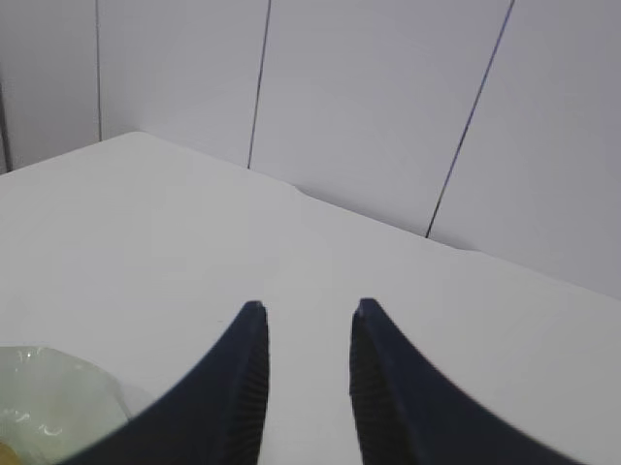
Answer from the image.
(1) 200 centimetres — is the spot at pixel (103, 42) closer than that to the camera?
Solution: Yes.
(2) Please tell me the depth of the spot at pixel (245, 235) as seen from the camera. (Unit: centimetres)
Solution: Roughly 79.4 centimetres.
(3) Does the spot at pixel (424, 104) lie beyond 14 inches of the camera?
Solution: Yes.
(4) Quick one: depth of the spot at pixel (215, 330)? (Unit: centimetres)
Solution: Roughly 59.2 centimetres.
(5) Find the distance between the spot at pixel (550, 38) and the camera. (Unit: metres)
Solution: Roughly 0.704 metres.
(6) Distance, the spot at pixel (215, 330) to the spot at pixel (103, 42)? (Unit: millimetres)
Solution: Roughly 748 millimetres.
